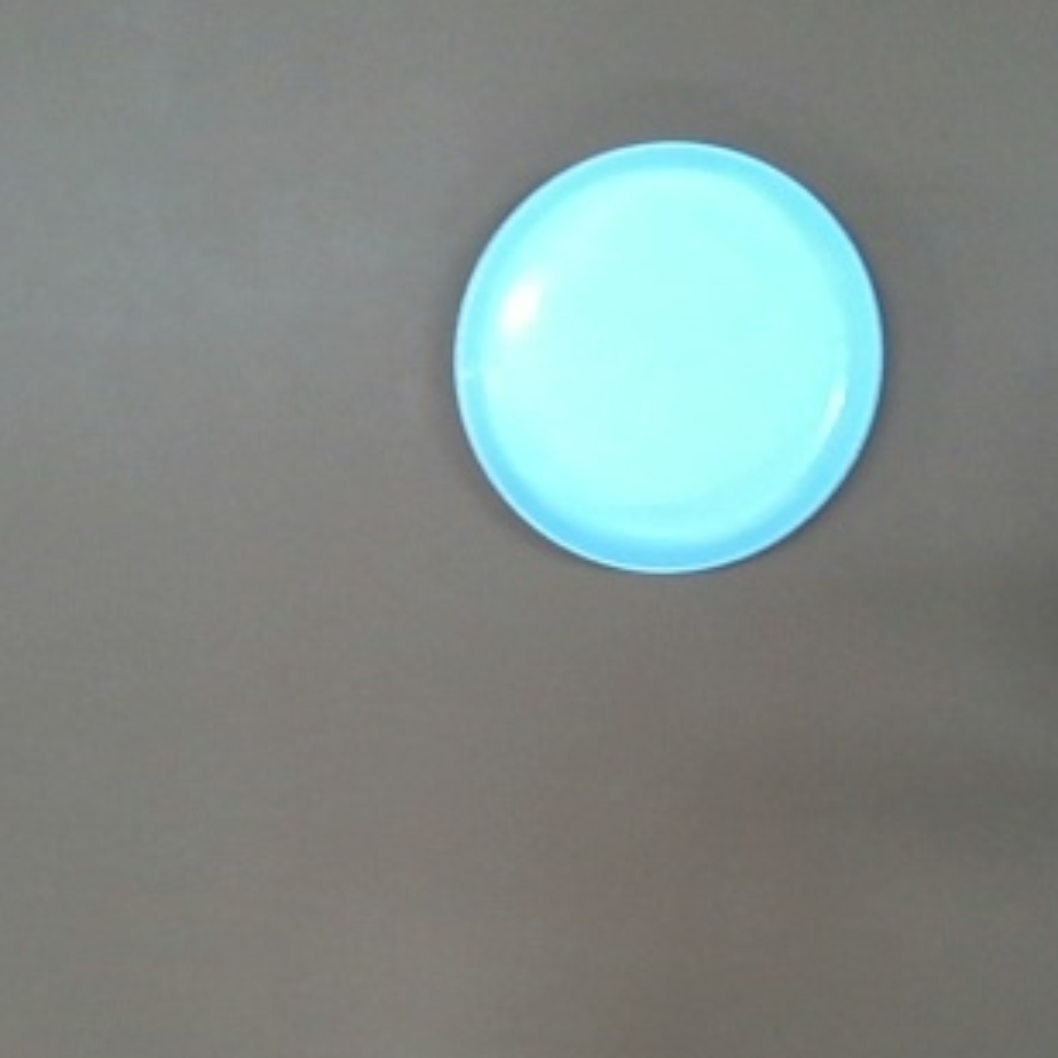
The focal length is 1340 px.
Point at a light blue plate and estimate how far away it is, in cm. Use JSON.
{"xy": [671, 314], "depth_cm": 59.0}
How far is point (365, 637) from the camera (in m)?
0.639
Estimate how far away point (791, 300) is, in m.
0.583
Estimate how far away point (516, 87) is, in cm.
58.4
